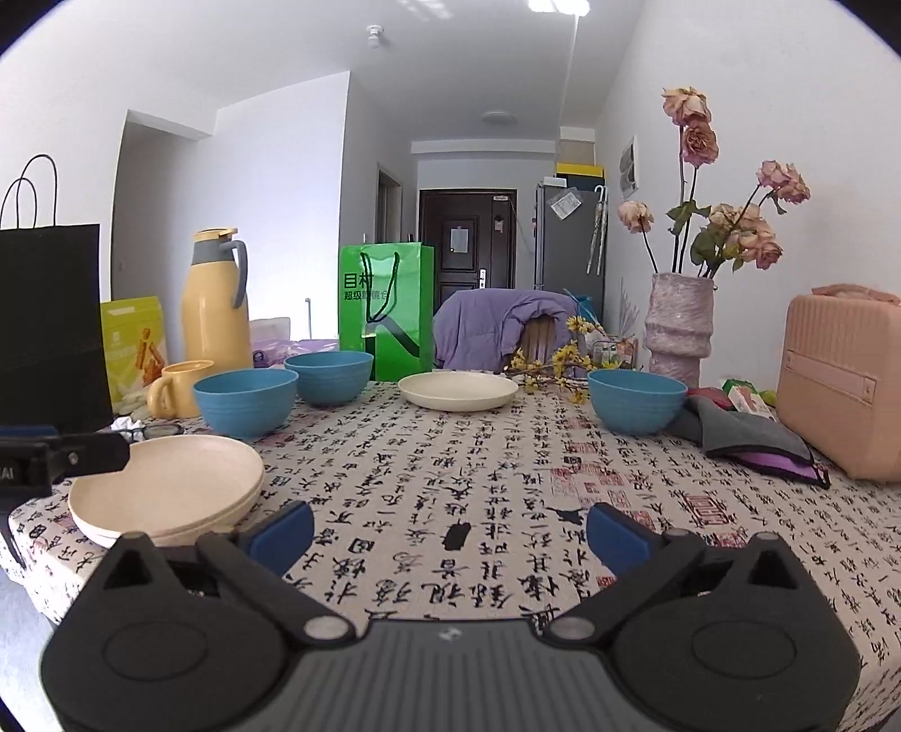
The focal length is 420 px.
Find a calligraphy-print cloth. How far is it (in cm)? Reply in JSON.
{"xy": [442, 514], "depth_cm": 35.1}
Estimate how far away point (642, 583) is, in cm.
6.6
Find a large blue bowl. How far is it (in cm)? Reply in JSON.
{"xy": [633, 402], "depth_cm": 49.9}
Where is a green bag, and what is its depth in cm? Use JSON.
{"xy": [386, 283], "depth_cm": 77.3}
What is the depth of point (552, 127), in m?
3.55
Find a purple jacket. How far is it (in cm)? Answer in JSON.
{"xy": [477, 324], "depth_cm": 142.9}
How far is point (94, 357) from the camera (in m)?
0.47
